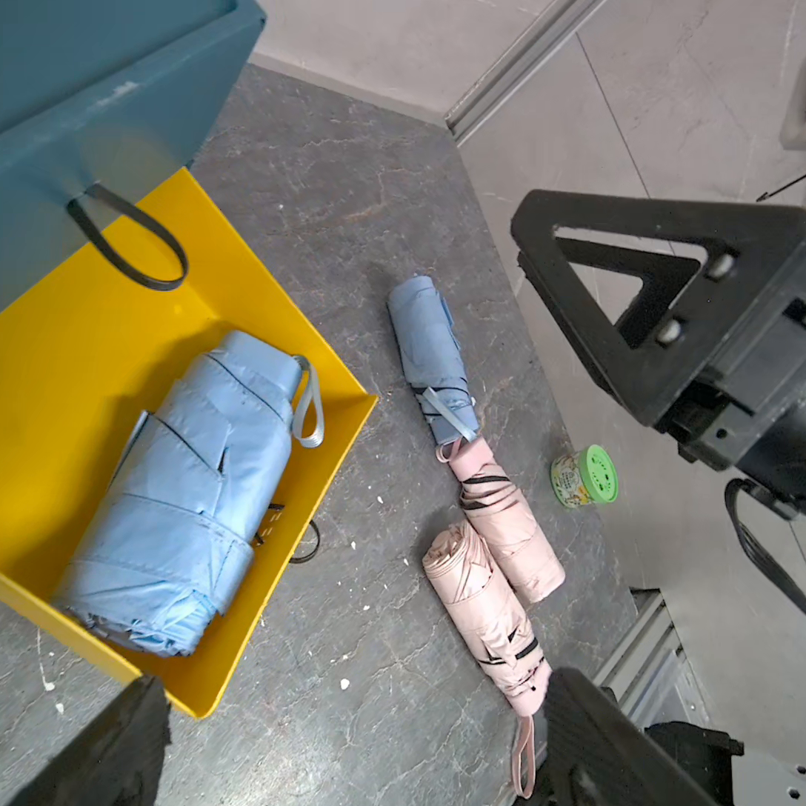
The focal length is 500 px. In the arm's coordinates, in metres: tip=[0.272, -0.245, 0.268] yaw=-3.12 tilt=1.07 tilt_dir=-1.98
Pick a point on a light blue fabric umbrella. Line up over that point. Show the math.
Light blue fabric umbrella: pixel (153, 575)
Going straight down, the gripper lands at: (87, 693)
Gap right in the image ≈ -0.006 m (measured parallel to the ground, though from here the point appears right of the landing spot)
Gap up in the image ≈ 0.042 m
Image right, in the arm's axes = (cos(yaw), sin(yaw)) = (cos(-3.12), sin(-3.12)) = (-1.000, -0.022)
Image up, in the arm's axes = (-sin(yaw), cos(yaw)) = (0.022, -1.000)
Move = gap right * image right + gap up * image up = -0.006 * (-1.000, -0.022) + 0.042 * (0.022, -1.000) = (0.007, -0.042) m
Target = tip + move = (0.272, -0.245) + (0.007, -0.042) = (0.279, -0.287) m
Distance to move = sqrt(0.007^2 + (-0.042)^2) = 0.043 m
Lined up already (within 0.02 m)? 0.043 >= 0.02, so no
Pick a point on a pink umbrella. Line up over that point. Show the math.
Pink umbrella: pixel (494, 501)
Going straight down, the gripper lands at: (87, 693)
Gap right in the image ≈ 0.332 m
Gap up in the image ≈ 0.156 m
Image right, in the arm's axes = (cos(yaw), sin(yaw)) = (cos(-3.12), sin(-3.12)) = (-1.000, -0.022)
Image up, in the arm's axes = (-sin(yaw), cos(yaw)) = (0.022, -1.000)
Move = gap right * image right + gap up * image up = 0.332 * (-1.000, -0.022) + 0.156 * (0.022, -1.000) = (-0.329, -0.163) m
Target = tip + move = (0.272, -0.245) + (-0.329, -0.163) = (-0.057, -0.408) m
Distance to move = sqrt((-0.329)^2 + (-0.163)^2) = 0.367 m
Lined up already (within 0.02 m)? 0.367 >= 0.02, so no
